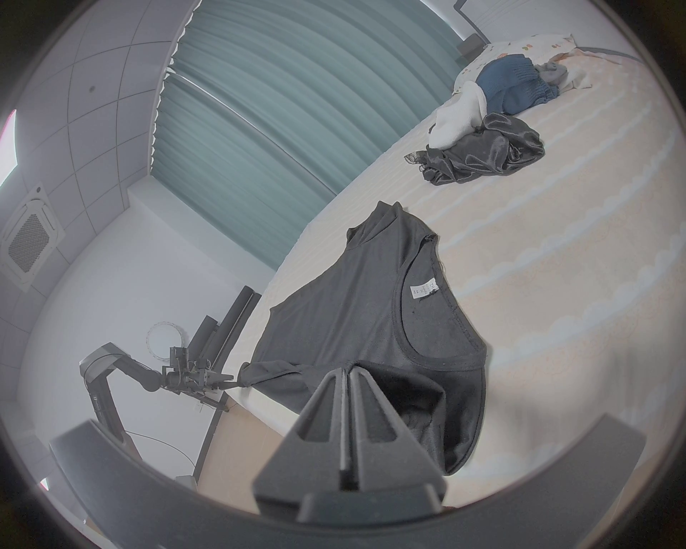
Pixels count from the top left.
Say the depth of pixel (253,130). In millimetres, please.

Around 1345 mm.

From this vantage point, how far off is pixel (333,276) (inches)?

16.9 in from the camera.

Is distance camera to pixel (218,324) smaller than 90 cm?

no

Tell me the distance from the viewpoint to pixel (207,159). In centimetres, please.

Depth: 158.5 cm.

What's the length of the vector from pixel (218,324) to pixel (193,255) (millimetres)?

~1004 mm

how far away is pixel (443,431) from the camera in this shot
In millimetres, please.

99 mm.

